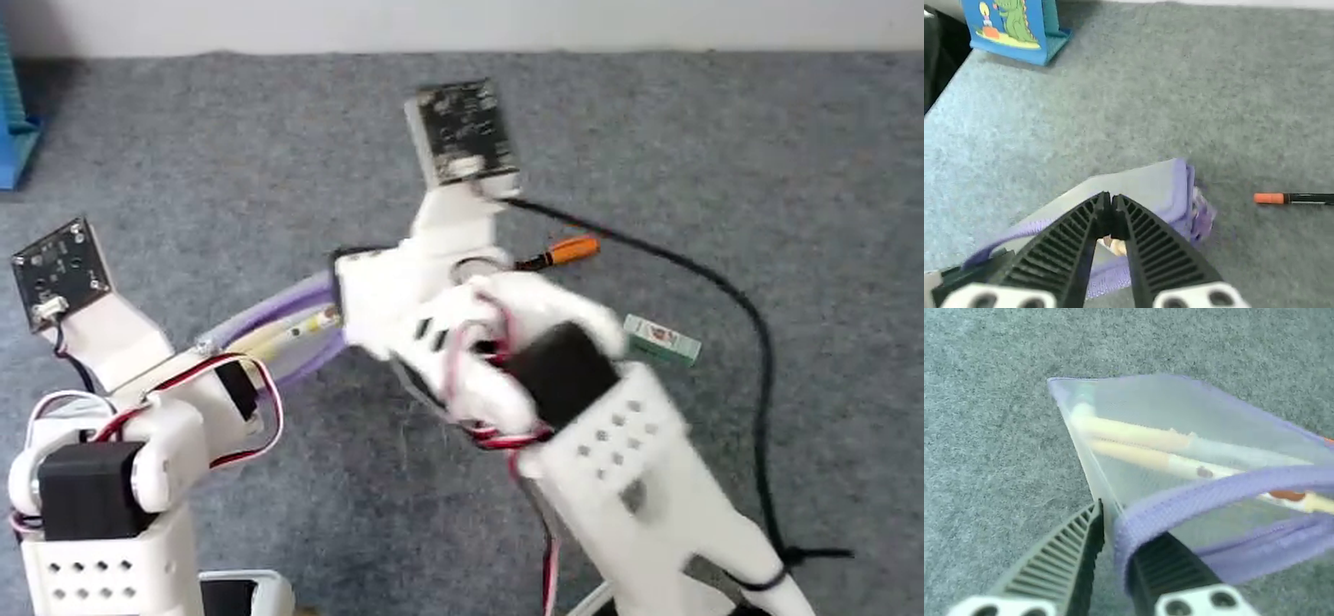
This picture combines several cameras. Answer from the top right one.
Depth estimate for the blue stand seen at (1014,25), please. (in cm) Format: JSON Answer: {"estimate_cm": 47.1}
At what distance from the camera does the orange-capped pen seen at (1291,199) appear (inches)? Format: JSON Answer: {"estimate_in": 10.8}
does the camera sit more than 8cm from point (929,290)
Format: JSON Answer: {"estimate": true}
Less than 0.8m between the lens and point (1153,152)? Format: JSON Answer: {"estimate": true}
